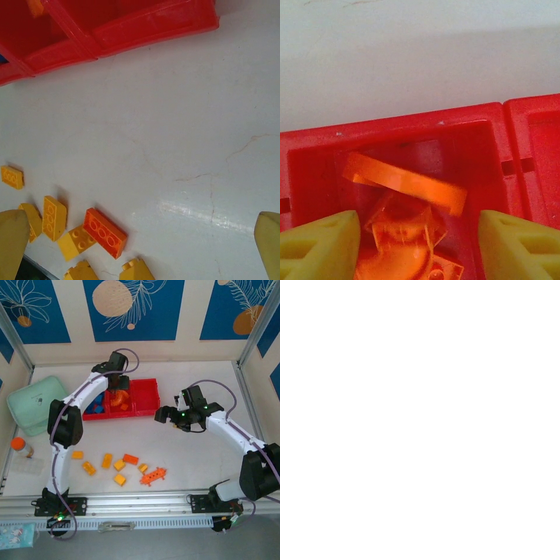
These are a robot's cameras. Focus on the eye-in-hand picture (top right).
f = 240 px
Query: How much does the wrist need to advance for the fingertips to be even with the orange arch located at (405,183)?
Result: 4 centimeters.
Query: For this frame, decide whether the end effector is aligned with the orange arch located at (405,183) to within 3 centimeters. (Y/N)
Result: Y.
